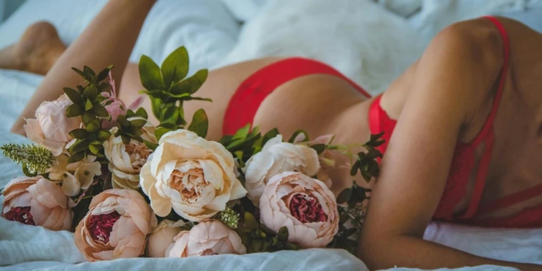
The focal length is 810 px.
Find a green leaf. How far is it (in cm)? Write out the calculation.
Pixel: (175, 67)
Edge pixels: (165, 88), (183, 46)
Size in the image = sqrt((183 - 165)^2 + (88 - 46)^2) = 46 px
Physical size: about 5.5 cm
Distance = focal length * physical size / size in the image = 810 * 5.5 / 46 = 96.8 cm
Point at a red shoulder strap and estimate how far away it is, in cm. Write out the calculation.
Pixel: (489, 128)
Edge pixels: (469, 218), (505, 29)
Size in the image = sqrt((505 - 469)^2 + (218 - 29)^2) = 192 px
Physical size: about 28.0 cm
Distance = focal length * physical size / size in the image = 810 * 28.0 / 192 = 118.1 cm
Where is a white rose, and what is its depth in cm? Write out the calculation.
Pixel: (190, 176)
Edge pixels: (143, 167), (246, 191)
Size in the image = sqrt((246 - 143)^2 + (191 - 167)^2) = 106 px
Physical size: about 11.1 cm
Distance = focal length * physical size / size in the image = 810 * 11.1 / 106 = 84.8 cm
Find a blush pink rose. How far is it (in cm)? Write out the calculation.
Pixel: (115, 226)
Edge pixels: (79, 250), (146, 203)
Size in the image = sqrt((146 - 79)^2 + (250 - 203)^2) = 82 px
Physical size: about 8.8 cm
Distance = focal length * physical size / size in the image = 810 * 8.8 / 82 = 86.9 cm
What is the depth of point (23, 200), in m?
0.909
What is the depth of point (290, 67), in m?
1.500
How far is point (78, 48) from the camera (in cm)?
138.4
